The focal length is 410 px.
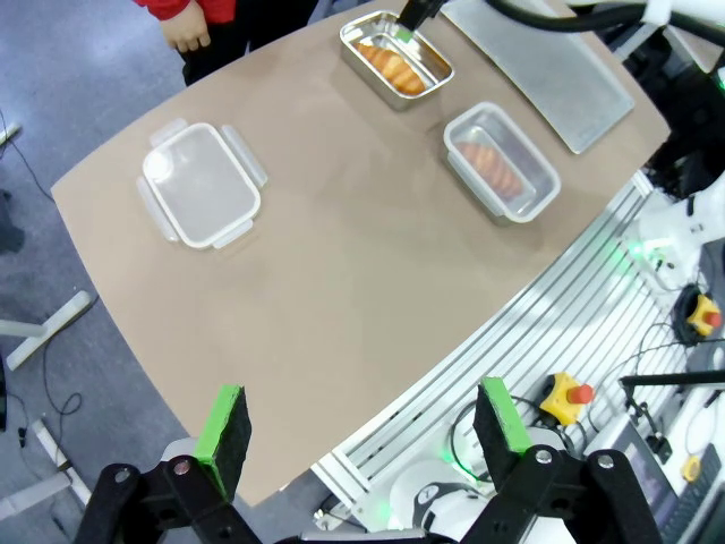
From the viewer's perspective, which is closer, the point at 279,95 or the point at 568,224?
the point at 279,95

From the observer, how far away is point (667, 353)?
818mm

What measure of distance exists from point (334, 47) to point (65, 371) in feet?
4.794

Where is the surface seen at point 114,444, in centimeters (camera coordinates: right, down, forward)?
(-91.5, 61.7, 124.1)

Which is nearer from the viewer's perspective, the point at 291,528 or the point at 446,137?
the point at 446,137

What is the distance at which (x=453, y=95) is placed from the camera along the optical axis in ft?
2.204

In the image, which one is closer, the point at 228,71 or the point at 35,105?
the point at 228,71

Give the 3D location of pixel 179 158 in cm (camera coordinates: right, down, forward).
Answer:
(-28.1, -18.4, 57.1)

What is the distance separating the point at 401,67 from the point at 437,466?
2.209 ft

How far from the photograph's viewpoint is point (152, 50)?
152.2 centimetres

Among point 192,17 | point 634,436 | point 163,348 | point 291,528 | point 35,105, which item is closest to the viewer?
point 163,348

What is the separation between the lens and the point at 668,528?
26.30 inches

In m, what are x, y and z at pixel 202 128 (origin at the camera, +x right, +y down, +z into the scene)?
(-0.251, -0.235, 0.584)

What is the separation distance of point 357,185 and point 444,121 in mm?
200

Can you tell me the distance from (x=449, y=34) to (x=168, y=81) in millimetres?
1349

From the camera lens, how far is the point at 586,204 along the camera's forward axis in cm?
67.6

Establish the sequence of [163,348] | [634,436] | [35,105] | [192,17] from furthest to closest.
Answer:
[35,105], [634,436], [192,17], [163,348]

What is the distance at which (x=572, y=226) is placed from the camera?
2.167ft

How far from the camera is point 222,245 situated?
55.9 centimetres

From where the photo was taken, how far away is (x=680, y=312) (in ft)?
2.708

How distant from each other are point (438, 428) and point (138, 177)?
2.166 ft

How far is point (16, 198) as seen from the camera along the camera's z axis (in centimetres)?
131.4

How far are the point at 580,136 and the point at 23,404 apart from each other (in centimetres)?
202.3
